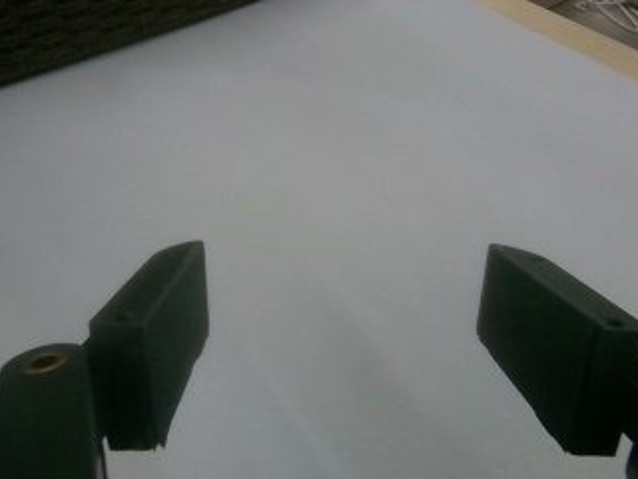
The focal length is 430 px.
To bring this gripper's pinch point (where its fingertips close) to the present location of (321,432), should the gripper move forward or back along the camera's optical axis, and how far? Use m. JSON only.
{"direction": "forward", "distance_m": 0.080}

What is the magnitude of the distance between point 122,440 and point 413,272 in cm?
19.6

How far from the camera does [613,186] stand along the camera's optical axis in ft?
0.964

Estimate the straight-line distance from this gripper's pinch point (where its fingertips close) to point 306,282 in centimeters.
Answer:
12.8

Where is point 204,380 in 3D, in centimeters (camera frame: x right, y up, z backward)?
(-5.5, -6.7, -20.4)

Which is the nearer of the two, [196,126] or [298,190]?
[298,190]

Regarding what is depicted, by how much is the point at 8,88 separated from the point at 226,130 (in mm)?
185

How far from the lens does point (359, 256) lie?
251 mm

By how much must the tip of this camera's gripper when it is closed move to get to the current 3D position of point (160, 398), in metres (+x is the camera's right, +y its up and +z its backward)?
(-0.032, -0.020, 0.041)

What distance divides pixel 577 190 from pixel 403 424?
199 millimetres

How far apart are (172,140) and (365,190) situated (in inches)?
5.59

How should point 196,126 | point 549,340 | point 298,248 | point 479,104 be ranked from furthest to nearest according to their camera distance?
point 479,104 → point 196,126 → point 298,248 → point 549,340

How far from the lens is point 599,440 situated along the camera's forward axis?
74 mm

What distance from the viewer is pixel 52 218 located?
0.259 meters

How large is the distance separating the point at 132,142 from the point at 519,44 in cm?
34.9

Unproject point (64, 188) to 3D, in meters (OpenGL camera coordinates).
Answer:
(-0.165, 0.033, -0.274)

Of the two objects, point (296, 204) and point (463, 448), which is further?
point (296, 204)

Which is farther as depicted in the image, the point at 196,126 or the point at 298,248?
the point at 196,126

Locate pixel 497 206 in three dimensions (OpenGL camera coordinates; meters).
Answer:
(0.113, 0.021, -0.279)

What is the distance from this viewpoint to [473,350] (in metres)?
0.219

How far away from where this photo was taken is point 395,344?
21.9 centimetres

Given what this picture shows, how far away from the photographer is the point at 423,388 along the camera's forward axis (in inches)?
8.14

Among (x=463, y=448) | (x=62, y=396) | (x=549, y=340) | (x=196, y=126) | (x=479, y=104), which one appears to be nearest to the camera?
(x=62, y=396)

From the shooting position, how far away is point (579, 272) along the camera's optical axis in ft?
0.823

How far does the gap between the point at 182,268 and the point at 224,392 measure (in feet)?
0.441

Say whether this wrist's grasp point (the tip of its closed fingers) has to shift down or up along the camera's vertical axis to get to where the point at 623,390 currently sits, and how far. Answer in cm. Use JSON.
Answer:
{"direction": "down", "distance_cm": 1.8}

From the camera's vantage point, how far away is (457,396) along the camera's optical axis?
0.674 ft
